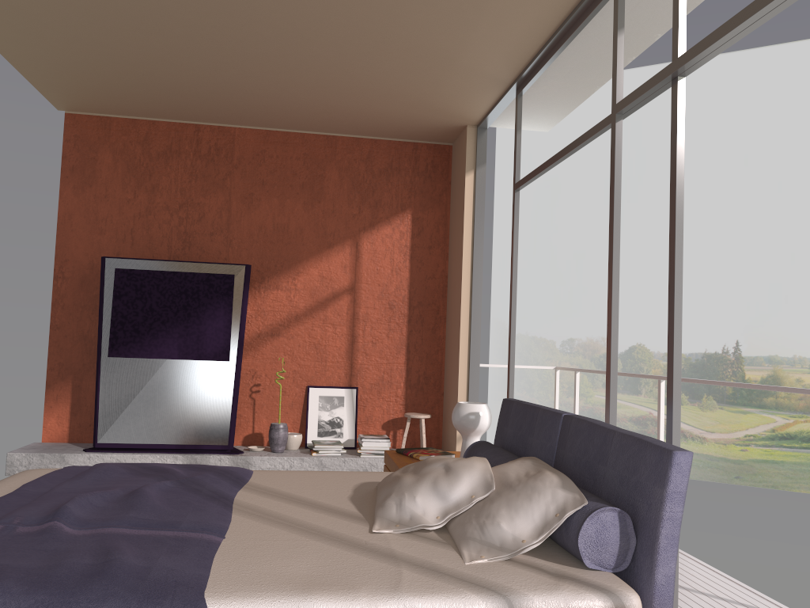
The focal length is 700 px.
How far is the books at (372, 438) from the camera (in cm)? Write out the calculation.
Edges: (358, 438), (389, 437)
Physical size ~ 27.0 cm
Apparent size = sqrt((389 - 358)**2 + (438 - 437)**2) = 31 px
Depth = focal length * physical size / apparent size = 700 * 27.0 / 31 = 609.7 cm
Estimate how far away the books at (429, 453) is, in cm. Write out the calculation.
Edges: (402, 454), (453, 453)
Physical size ~ 30.3 cm
Apparent size = sqrt((453 - 402)**2 + (454 - 453)**2) = 51 px
Depth = focal length * physical size / apparent size = 700 * 30.3 / 51 = 415.9 cm
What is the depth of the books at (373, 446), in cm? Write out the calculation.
Edges: (359, 446), (390, 445)
Physical size ~ 26.6 cm
Apparent size = sqrt((390 - 359)**2 + (446 - 445)**2) = 31 px
Depth = focal length * physical size / apparent size = 700 * 26.6 / 31 = 600.6 cm
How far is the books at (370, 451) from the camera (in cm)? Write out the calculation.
Edges: (357, 451), (384, 452)
Physical size ~ 23.5 cm
Apparent size = sqrt((384 - 357)**2 + (452 - 451)**2) = 27 px
Depth = focal length * physical size / apparent size = 700 * 23.5 / 27 = 609.3 cm
